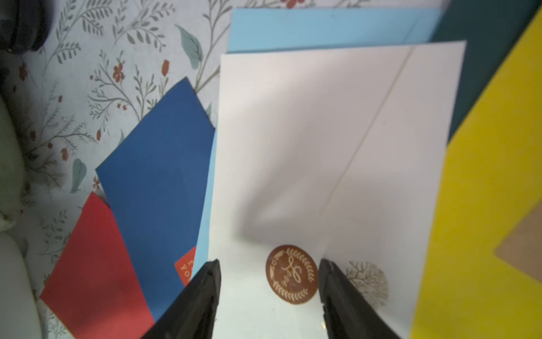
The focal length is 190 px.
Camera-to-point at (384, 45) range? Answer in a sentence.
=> I'd say 8.6 cm.
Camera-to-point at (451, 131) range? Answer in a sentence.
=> I'd say 8.0 cm.
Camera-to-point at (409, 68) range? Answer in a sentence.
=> I'd say 8.3 cm.
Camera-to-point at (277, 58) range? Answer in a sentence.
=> I'd say 10.1 cm.
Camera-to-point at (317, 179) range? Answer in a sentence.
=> I'd say 9.7 cm.
